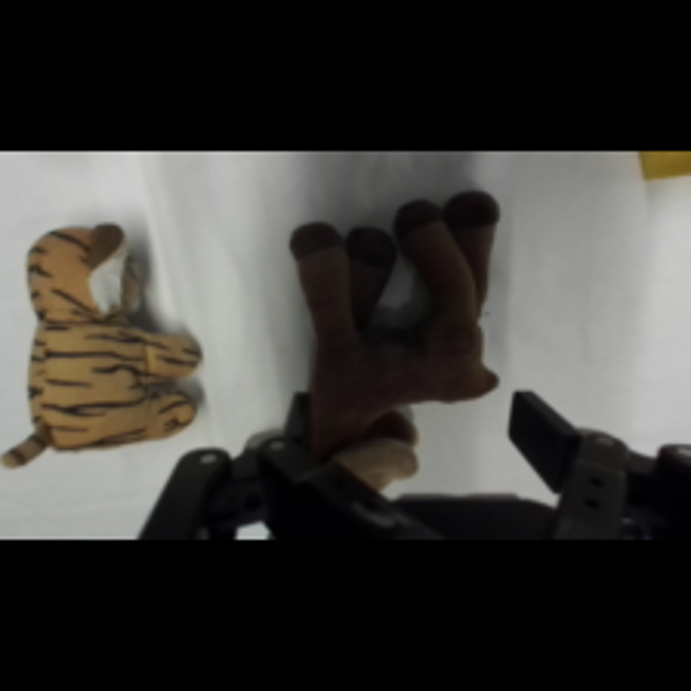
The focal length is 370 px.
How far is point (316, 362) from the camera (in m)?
0.224
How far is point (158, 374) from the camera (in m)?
0.235
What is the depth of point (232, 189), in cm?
23.2
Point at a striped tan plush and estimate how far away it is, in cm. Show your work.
Pixel: (97, 353)
Edges: (99, 447), (125, 235)
Apparent size = √((125 - 99)² + (447 - 235)²) = 214 px
Actual size ≈ 12.2 cm
Depth = focal length × actual size / apparent size = 370 × 12.2 / 214 = 21.1 cm
